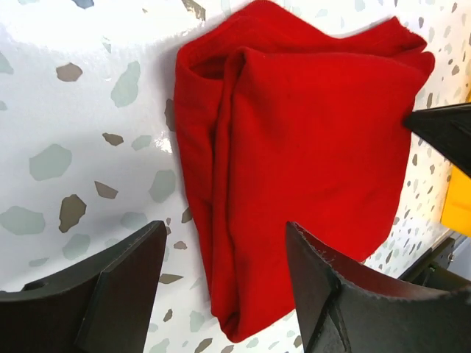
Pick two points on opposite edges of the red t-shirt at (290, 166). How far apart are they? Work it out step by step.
True span ≈ 22.5 cm
Endpoints: (268, 326), (310, 25)
Span in pixels = √((310 - 268)² + (326 - 25)²) = 304 px
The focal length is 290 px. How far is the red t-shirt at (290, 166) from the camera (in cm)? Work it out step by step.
Depth = focal length · true span / span in pixels = 290 · 22.5 / 304 = 21.5 cm
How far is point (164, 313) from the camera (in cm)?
20.0
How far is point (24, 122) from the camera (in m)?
0.124
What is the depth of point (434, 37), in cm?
29.7
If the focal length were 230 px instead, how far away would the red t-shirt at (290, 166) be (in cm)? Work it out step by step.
Depth = focal length · true span / span in pixels = 230 · 22.5 / 304 = 17.0 cm
